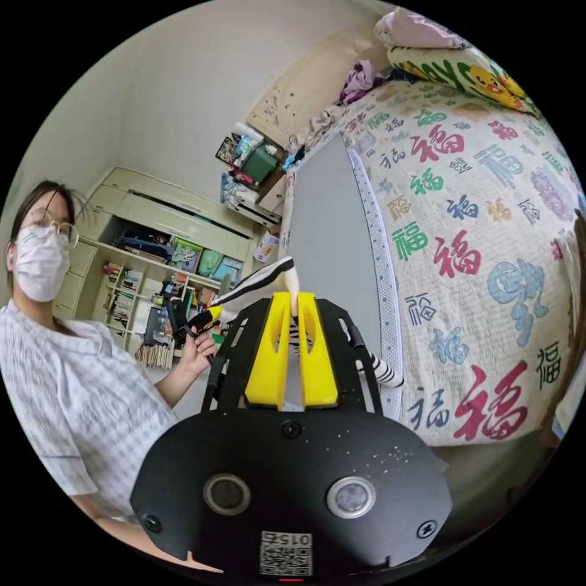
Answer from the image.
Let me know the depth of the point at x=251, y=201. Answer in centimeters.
191.1cm
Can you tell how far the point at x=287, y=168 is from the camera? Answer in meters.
1.381m
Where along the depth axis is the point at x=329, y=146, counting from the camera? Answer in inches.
35.6in
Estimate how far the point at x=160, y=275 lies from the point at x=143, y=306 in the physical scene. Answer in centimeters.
50.5cm
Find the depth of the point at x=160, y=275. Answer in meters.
1.971m
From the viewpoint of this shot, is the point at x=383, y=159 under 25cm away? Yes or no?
no
